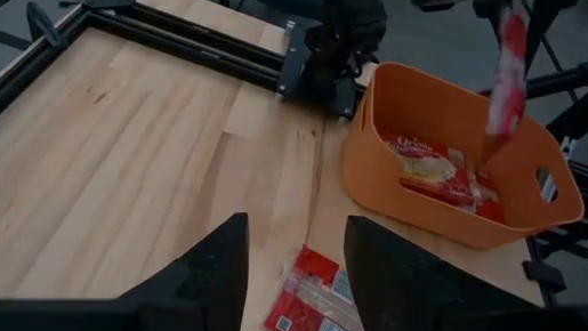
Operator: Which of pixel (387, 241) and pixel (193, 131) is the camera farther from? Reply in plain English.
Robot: Pixel (193, 131) sits farther back.
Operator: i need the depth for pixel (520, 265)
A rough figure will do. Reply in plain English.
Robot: Pixel (520, 265) sits about 534 mm away.
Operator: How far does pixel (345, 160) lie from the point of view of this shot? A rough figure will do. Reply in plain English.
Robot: Depth: 512 mm.
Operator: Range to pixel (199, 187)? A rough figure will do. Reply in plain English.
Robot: I'd estimate 435 mm.
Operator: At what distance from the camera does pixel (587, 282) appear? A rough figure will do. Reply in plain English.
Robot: Its depth is about 1761 mm.
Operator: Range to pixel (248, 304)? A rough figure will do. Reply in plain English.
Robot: Close to 370 mm.
